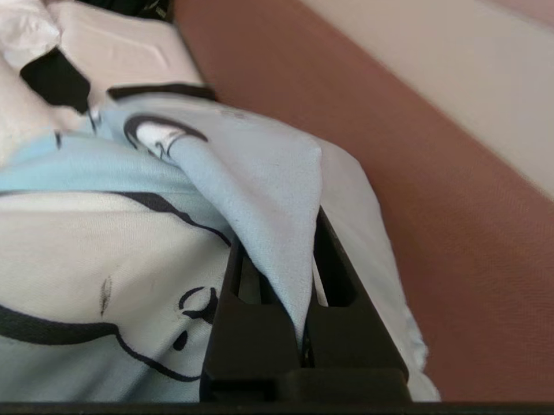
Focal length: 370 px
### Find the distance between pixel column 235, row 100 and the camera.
roughly 868 mm

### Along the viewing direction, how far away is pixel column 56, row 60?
roughly 777 mm

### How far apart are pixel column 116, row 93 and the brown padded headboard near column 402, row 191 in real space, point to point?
roughly 671 mm

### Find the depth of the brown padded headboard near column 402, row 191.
roughly 462 mm

